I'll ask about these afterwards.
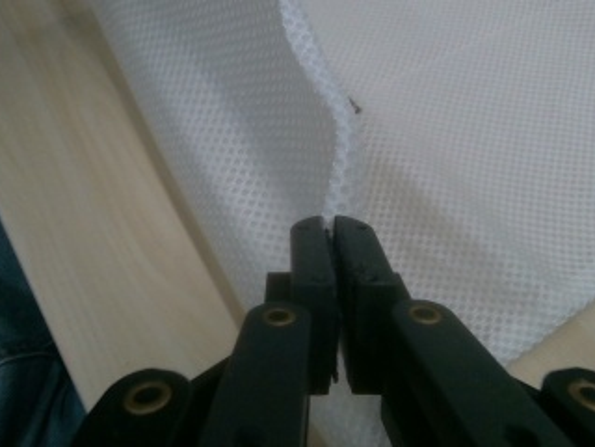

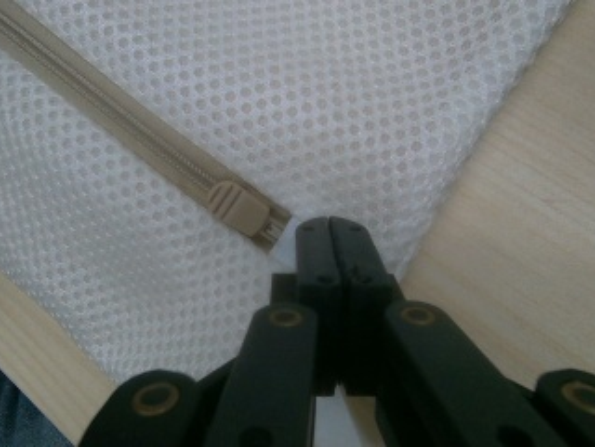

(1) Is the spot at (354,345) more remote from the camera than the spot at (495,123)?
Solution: No
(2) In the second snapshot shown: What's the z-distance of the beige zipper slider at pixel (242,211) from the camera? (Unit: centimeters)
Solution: ~10.0 centimetres
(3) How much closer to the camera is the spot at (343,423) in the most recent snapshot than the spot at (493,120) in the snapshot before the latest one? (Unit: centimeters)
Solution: 12.2 centimetres
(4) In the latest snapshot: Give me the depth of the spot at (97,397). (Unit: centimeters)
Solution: ~12.7 centimetres
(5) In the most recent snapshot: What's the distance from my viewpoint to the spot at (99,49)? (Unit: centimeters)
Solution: ~12.9 centimetres
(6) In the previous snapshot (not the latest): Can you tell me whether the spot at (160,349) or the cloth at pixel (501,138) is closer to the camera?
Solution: The spot at (160,349)
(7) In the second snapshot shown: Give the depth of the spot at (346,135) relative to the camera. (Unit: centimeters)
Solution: ~10.2 centimetres
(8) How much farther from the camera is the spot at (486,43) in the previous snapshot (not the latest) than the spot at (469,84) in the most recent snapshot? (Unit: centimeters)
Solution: 12.9 centimetres
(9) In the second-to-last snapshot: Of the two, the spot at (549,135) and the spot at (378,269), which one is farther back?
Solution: The spot at (549,135)
